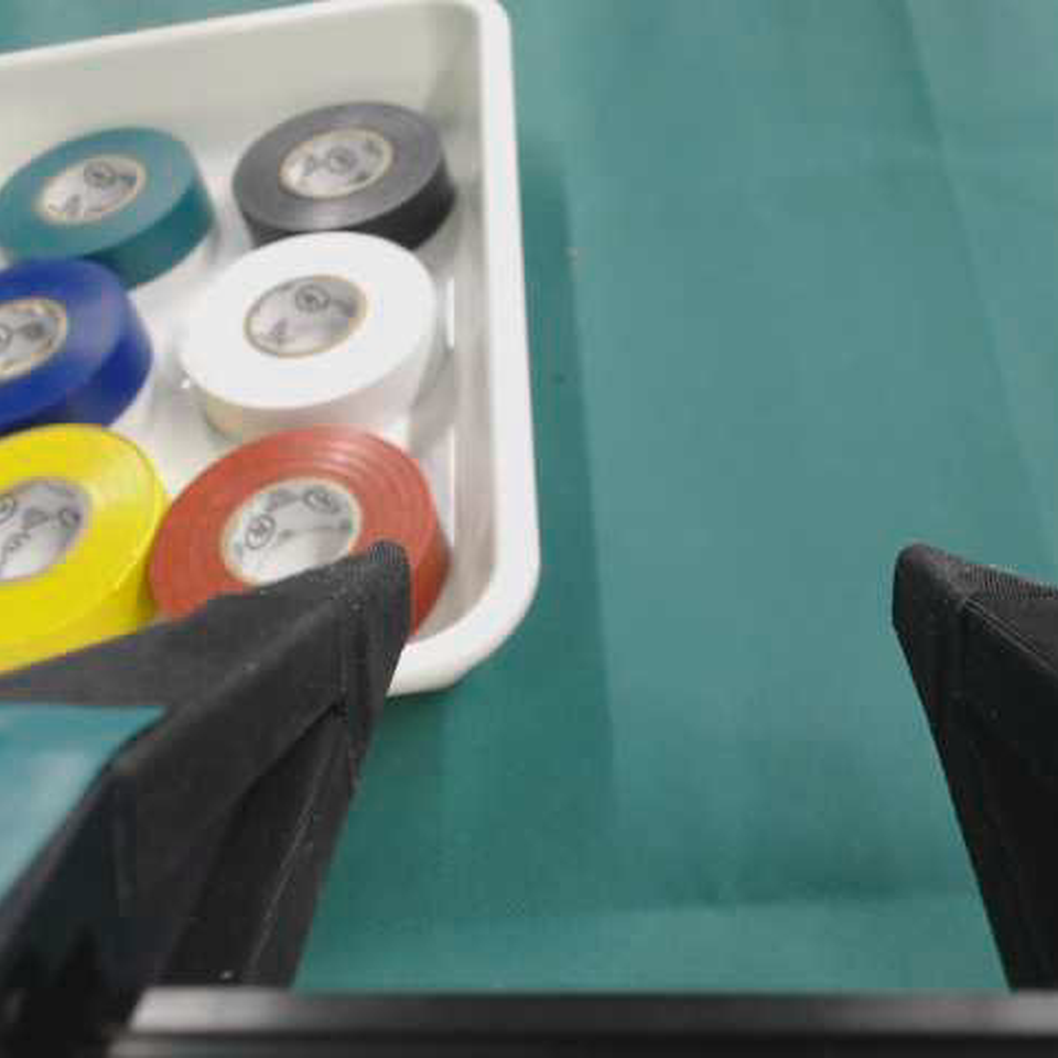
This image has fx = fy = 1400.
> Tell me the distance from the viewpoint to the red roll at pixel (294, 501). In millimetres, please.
About 374 mm.
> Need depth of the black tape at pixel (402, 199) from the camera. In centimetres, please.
The black tape at pixel (402, 199) sits about 44.6 cm away.
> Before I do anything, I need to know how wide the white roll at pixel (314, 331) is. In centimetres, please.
Just about 7.4 cm.
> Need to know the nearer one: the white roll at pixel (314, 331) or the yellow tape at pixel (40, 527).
Going with the yellow tape.
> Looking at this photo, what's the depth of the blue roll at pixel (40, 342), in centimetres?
Somewhere near 42.5 cm.
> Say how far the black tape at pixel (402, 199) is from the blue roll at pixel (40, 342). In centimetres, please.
11.9 cm or so.
